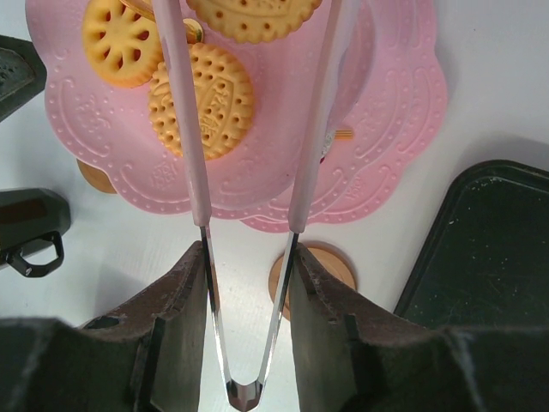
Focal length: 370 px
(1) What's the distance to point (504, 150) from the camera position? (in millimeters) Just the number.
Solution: 322
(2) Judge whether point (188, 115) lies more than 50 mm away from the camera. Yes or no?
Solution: yes
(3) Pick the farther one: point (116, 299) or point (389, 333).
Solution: point (116, 299)
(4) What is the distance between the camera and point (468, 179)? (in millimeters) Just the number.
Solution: 325
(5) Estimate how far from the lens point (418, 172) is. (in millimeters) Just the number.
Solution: 341
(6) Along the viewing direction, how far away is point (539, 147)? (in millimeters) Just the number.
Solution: 316
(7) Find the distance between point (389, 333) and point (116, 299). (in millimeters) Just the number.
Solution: 448
